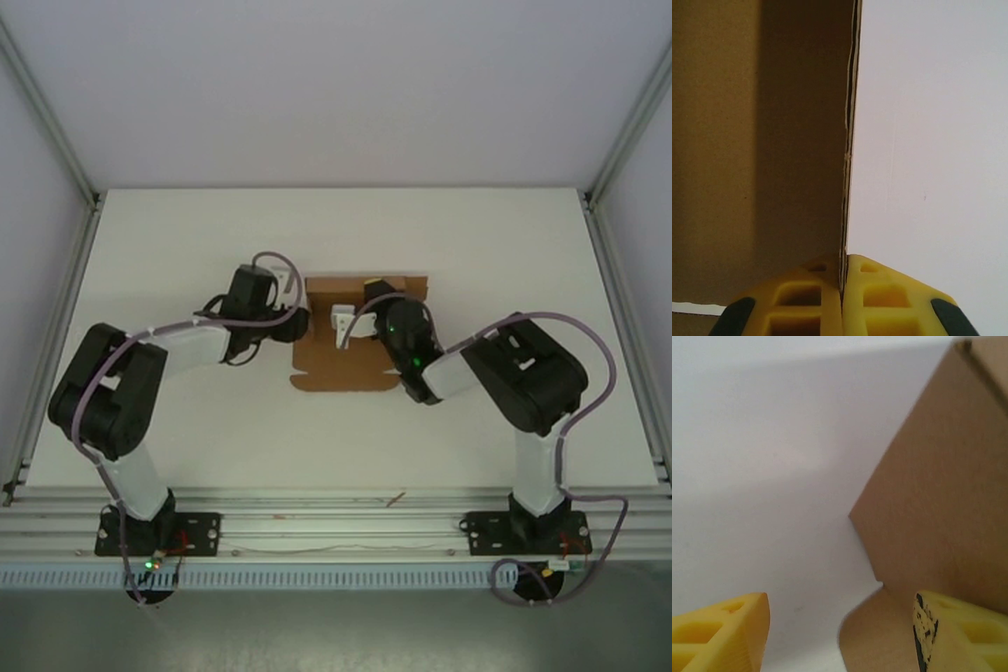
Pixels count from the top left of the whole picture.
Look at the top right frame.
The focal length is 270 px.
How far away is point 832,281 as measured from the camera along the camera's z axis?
0.072 meters

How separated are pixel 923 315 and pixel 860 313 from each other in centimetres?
1.3

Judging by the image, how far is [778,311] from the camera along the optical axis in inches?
2.35

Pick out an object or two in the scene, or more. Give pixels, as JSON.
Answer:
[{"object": "upright cardboard panel", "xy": [722, 139]}]

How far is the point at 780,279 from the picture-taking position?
0.075 meters

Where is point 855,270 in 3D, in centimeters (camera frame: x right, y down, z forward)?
(0.4, 2.9, 7.8)

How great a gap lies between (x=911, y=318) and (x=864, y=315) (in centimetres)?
1.0

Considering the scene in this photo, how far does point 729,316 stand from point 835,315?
23mm

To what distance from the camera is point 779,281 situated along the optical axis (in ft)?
0.241

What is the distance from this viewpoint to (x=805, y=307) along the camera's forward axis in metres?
0.061

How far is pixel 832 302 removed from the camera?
0.063 meters

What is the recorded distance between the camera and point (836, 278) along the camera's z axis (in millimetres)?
73

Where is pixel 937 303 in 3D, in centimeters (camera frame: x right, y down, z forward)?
(2.2, 3.1, 6.2)

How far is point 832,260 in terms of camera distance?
0.280ft
